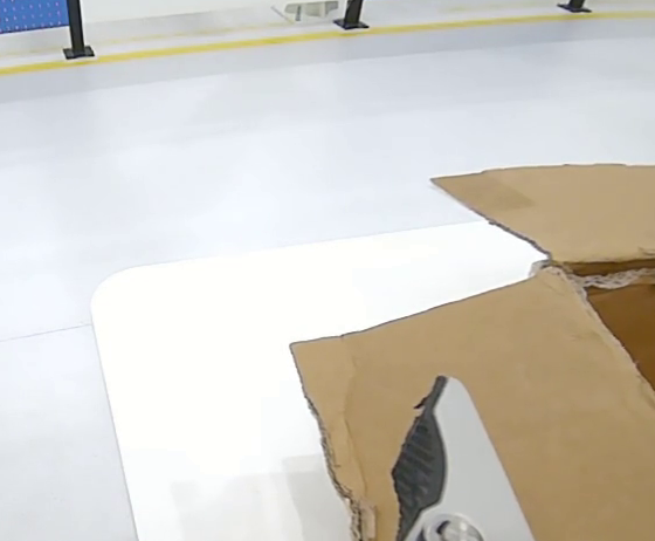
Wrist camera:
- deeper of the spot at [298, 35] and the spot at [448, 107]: The spot at [298, 35]
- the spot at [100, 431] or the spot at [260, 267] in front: The spot at [260, 267]
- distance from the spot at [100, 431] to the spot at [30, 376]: 23.0 centimeters
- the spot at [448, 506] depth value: 9.7 centimeters
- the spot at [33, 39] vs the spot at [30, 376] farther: The spot at [33, 39]
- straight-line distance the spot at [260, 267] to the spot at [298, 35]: 287.2 centimeters
